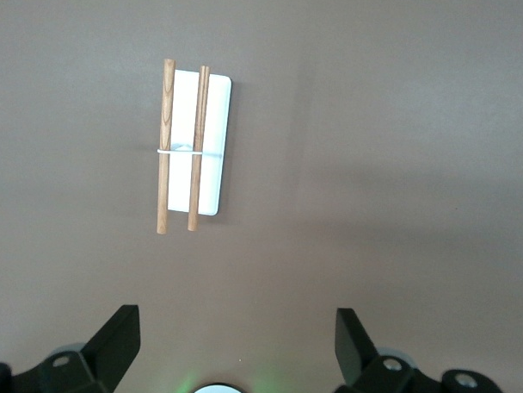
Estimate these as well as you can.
Q1. How far do the fingertips need to slide left or right to match up with the rack at [212, 146]? In m, please. Format: JSON Positive means right.
A1. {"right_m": -0.069}

Q2. Tell me the up/down offset of the rack at [212, 146] relative to the end effector's line of sight in the wrist image. In m, please. Format: JSON Count down as positive.
A2. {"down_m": -0.120}

